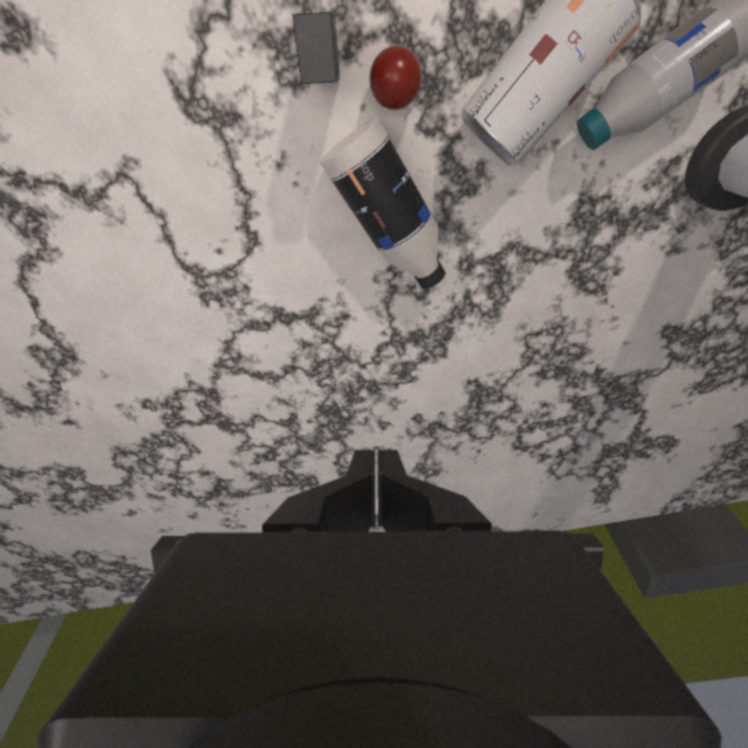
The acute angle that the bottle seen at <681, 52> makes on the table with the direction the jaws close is 37°.
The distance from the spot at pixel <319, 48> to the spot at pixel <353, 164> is 8 centimetres.
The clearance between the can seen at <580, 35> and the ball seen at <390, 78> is 4 centimetres.
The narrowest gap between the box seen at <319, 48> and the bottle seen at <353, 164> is 4 centimetres.
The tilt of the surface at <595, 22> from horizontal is 8°.
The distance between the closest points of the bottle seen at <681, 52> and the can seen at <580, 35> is 2 centimetres.
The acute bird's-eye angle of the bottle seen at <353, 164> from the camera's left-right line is 57°.
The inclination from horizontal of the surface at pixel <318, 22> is 0°.
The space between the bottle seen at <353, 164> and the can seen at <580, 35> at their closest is 6 centimetres.
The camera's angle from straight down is 37°.
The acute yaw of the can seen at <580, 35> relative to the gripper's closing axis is 51°.
